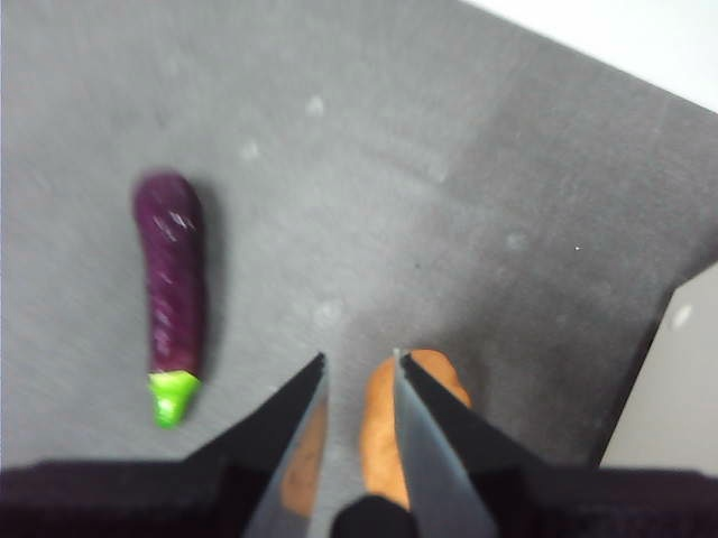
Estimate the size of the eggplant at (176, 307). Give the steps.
Real size ~ 15.8 cm
Edges: (164, 170), (186, 407)
Apparent size = sqrt((186 - 164)**2 + (407 - 170)**2) = 238 px
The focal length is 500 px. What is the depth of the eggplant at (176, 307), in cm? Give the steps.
Distance from the camera = focal length * real size / apparent size = 500 * 15.8 / 238 = 33.2 cm
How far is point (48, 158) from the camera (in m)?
0.383
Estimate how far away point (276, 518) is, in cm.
8.1
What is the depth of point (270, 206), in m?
0.380
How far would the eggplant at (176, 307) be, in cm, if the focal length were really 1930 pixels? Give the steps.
Distance from the camera = focal length * real size / apparent size = 1930 * 15.8 / 238 = 128.1 cm
